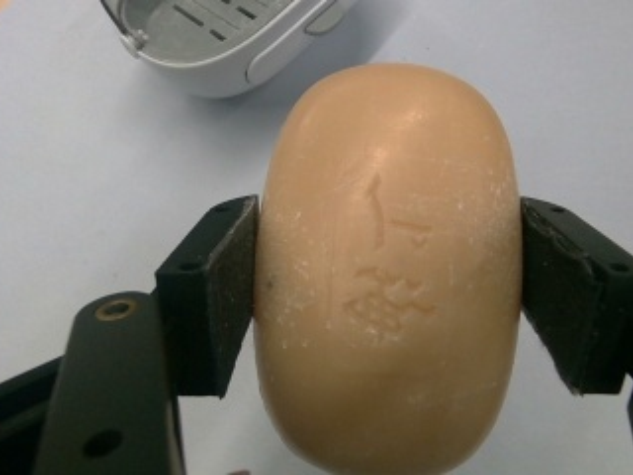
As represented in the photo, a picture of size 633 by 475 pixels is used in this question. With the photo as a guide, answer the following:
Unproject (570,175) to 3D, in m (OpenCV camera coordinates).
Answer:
(0.125, -0.031, 0.199)

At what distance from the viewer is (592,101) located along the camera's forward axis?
207mm

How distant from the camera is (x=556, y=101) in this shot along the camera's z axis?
20.9 centimetres

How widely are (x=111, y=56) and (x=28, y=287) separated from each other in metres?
0.127

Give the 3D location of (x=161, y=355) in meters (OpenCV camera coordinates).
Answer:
(-0.022, 0.017, 0.064)

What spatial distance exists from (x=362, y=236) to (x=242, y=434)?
0.461 feet

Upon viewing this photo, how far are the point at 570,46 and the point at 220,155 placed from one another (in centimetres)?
19.4

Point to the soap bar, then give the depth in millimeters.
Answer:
(388, 258), 81 millimeters

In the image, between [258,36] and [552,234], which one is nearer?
[552,234]

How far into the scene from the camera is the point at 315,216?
0.087 m

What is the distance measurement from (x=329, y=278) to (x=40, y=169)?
8.10 inches

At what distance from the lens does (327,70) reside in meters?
0.227

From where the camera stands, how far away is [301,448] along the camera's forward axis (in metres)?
0.088

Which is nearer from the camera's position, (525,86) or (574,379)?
(574,379)

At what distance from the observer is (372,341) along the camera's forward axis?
0.080 metres

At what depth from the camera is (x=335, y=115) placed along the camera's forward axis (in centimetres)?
9.2

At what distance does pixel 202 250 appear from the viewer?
0.080 metres

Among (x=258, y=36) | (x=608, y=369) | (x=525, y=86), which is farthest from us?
(x=525, y=86)
